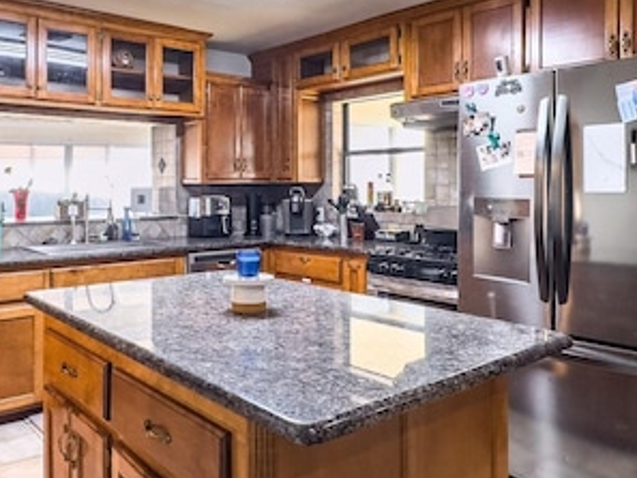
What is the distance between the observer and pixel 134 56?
3.92m

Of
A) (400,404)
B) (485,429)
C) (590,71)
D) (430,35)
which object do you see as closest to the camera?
(400,404)

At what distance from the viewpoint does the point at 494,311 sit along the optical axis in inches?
114

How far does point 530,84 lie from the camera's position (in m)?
2.69

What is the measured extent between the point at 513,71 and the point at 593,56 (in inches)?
15.9

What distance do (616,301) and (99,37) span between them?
3.16 m

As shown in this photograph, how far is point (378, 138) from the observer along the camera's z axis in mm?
4678

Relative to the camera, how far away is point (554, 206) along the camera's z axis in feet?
8.47

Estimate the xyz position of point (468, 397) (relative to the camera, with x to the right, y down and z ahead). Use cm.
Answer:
(36, 38, 163)

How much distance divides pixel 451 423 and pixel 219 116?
3420 millimetres

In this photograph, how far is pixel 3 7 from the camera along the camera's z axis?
3272 mm

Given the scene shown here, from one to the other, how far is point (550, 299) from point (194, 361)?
178 centimetres

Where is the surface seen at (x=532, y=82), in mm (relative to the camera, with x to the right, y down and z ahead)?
(900, -676, 2679)

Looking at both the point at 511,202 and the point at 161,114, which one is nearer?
the point at 511,202

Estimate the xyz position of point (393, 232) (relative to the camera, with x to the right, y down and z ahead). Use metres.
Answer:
(0.51, -0.07, 4.48)

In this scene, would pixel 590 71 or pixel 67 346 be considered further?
pixel 590 71

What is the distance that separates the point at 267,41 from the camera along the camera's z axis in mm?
4622

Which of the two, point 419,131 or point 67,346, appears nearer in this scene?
point 67,346

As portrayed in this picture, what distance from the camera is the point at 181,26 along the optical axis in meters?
4.05

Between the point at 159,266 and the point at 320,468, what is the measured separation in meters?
2.79

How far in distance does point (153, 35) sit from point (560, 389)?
10.2 ft

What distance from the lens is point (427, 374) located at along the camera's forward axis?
1.33 m

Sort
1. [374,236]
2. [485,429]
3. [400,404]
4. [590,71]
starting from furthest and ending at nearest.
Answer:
1. [374,236]
2. [590,71]
3. [485,429]
4. [400,404]
